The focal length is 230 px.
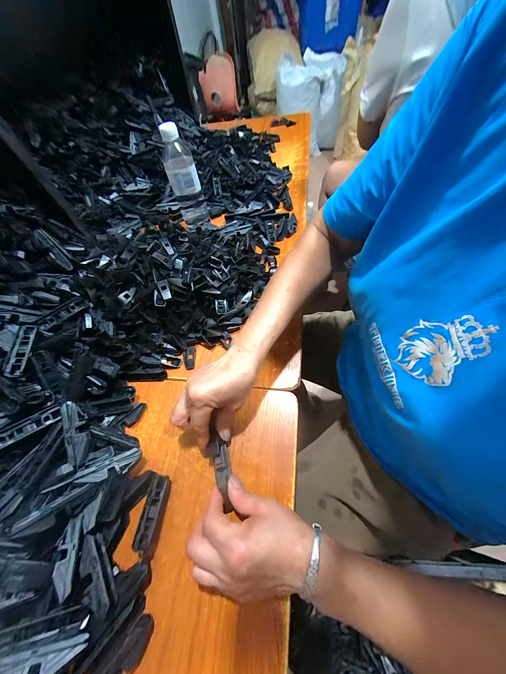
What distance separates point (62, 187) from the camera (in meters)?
0.607

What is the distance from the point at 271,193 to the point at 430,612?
78.1 cm

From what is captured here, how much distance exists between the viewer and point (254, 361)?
0.289 metres

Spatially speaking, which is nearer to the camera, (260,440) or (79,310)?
(260,440)

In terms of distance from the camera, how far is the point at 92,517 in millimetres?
264

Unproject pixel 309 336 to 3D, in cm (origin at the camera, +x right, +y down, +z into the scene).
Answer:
(13.2, 0.0, 54.2)

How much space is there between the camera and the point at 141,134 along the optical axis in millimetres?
759

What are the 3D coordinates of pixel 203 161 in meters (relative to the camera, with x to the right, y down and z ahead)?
(-0.143, -0.505, 0.669)

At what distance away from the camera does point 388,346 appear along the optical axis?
0.246 meters

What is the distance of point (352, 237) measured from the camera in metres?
0.290

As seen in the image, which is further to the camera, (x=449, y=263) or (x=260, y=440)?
(x=260, y=440)

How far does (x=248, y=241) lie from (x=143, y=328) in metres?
0.309

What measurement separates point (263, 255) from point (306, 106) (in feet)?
8.141

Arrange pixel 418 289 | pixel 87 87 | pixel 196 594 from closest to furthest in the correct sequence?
pixel 418 289, pixel 196 594, pixel 87 87

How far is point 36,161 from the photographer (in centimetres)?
57.4

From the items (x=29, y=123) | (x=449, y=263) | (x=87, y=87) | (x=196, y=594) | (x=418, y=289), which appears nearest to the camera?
(x=449, y=263)

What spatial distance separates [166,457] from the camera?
1.053 feet

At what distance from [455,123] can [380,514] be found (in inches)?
16.46

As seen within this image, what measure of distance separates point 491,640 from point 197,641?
0.254 m

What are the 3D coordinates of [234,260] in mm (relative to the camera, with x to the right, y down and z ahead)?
(-39, -160, 489)

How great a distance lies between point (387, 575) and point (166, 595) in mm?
228

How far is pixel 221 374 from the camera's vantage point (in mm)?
282

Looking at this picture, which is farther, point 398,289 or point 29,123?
point 29,123
